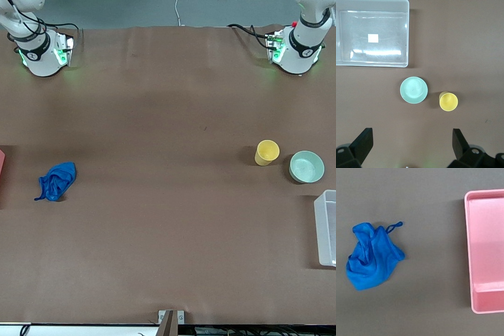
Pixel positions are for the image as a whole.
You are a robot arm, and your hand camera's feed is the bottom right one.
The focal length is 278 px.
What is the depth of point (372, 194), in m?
0.609
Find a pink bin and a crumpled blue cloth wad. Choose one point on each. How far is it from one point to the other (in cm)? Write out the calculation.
Pink bin: pixel (474, 248), depth ≈ 62.1 cm
Crumpled blue cloth wad: pixel (374, 257), depth ≈ 59.5 cm
Gap in the image plane ≈ 21.8 cm
Depth gap = 62.1 - 59.5 = 2.6 cm
Total distance = √(gap in the image plane² + depth gap²) = √(21.8² + 2.6²) = 22.0 cm
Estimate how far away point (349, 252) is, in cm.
62.9
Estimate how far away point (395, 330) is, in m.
0.653
